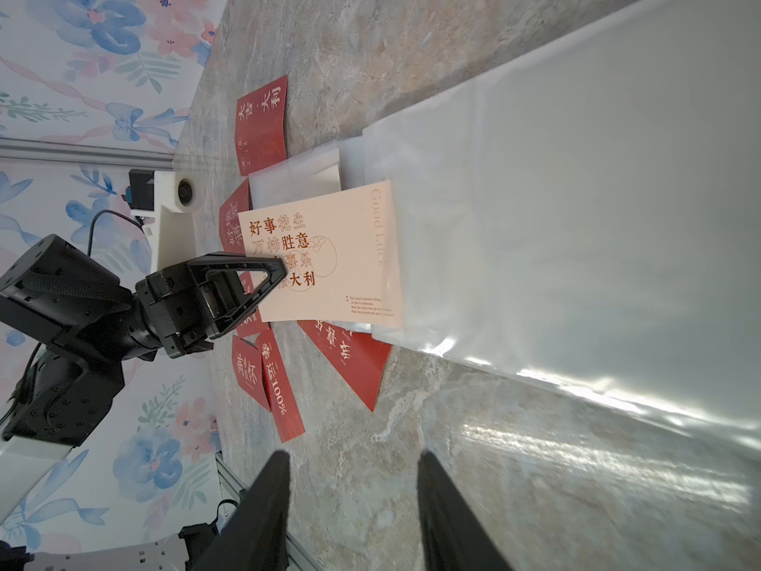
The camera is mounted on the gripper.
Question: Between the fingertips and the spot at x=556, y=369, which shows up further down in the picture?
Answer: The fingertips

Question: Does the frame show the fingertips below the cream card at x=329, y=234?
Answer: Yes

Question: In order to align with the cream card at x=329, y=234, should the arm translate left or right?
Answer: Left

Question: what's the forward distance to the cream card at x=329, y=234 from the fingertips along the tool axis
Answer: Approximately 0.18m

